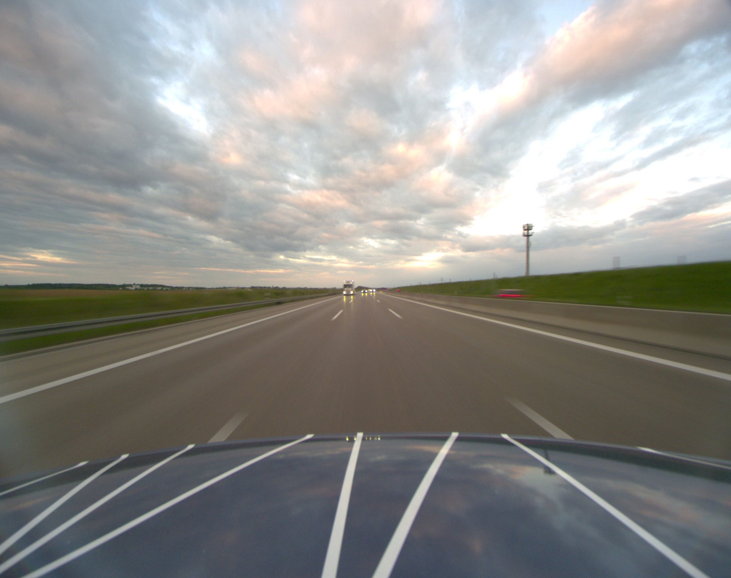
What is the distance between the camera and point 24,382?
543cm

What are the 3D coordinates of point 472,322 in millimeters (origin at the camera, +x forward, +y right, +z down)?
(12517, 4696, 1477)

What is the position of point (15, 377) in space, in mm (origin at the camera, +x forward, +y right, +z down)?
(5774, -7399, 1864)

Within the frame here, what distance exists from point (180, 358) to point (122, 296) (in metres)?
10.8

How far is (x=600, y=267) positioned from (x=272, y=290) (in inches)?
1864

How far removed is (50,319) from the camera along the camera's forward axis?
34.4ft

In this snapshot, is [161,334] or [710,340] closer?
[710,340]

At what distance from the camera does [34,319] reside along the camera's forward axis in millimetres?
9998

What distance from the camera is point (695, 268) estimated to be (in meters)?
27.9

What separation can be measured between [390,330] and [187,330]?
8.98 meters

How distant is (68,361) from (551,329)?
47.3 feet

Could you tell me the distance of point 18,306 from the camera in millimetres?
10050

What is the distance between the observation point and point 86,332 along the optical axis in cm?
877

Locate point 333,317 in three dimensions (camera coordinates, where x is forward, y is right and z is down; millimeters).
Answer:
(16431, -1946, 1682)

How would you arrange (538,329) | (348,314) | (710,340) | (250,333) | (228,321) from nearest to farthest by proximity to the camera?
(710,340)
(538,329)
(250,333)
(228,321)
(348,314)

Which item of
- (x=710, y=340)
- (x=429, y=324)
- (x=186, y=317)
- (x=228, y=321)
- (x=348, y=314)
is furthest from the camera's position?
(x=348, y=314)

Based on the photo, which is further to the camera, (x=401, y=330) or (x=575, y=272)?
(x=575, y=272)

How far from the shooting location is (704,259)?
1132 inches

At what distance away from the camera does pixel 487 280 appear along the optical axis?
7470cm

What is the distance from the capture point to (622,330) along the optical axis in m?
7.52

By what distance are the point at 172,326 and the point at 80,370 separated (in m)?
7.69

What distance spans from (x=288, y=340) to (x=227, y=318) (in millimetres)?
10433

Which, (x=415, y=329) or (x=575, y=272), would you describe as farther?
(x=575, y=272)
